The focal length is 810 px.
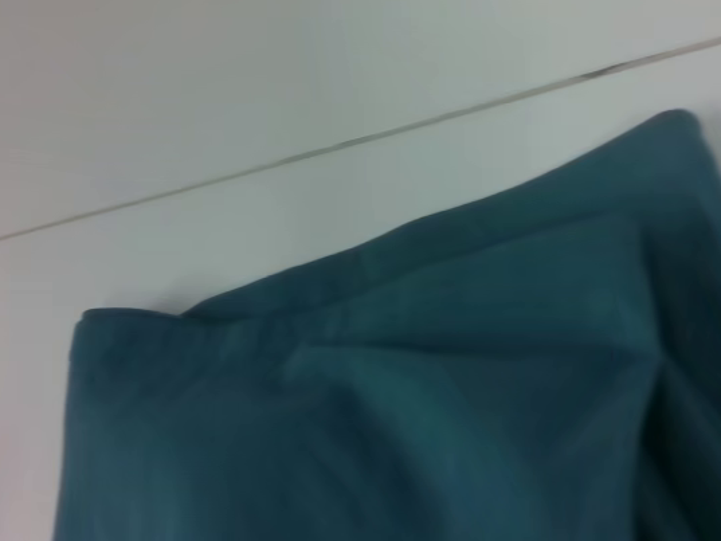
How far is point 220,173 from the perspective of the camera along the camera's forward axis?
0.390 metres

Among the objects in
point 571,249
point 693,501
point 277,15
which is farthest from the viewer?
point 277,15

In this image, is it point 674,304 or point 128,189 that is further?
point 128,189

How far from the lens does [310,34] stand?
397 millimetres

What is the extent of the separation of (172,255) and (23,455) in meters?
0.113

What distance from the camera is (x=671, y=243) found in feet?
0.846

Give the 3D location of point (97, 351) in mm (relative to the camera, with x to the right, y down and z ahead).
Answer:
(-114, 35, 354)

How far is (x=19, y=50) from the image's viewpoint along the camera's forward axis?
549 millimetres

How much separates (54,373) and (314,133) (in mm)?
169

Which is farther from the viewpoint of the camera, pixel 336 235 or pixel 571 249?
pixel 336 235

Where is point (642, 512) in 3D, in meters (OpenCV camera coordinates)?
(0.079, 0.068, 0.231)

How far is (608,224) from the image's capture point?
269 mm

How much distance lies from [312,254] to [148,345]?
0.081 m

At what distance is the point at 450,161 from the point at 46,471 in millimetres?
224

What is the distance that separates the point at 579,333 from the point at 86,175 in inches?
11.74

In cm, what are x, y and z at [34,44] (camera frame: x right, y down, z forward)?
(-21.6, -15.0, 54.2)

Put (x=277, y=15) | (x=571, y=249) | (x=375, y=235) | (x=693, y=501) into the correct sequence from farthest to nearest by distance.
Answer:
(x=277, y=15) > (x=375, y=235) > (x=571, y=249) > (x=693, y=501)

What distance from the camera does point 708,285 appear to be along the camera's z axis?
247mm

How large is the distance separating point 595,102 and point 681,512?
0.475 feet

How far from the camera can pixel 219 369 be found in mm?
327

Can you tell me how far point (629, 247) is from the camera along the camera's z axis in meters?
0.262

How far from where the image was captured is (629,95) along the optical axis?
0.951ft

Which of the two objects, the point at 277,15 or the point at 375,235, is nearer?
the point at 375,235
